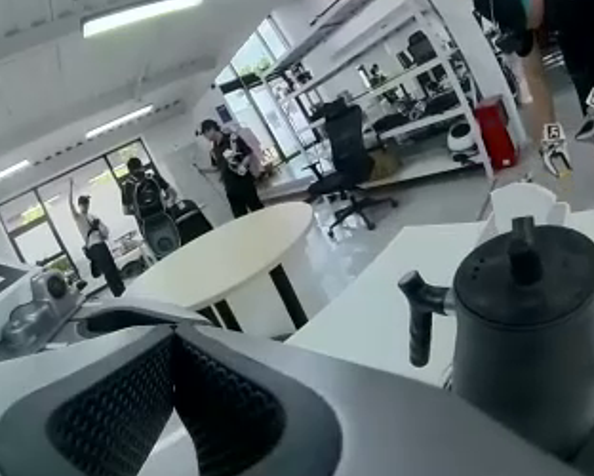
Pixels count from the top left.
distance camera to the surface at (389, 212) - 9.0 ft
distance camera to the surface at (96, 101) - 9.5 ft
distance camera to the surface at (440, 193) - 8.4 ft
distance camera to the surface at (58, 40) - 4.5 ft
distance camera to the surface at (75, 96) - 8.2 ft
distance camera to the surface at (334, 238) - 9.3 ft
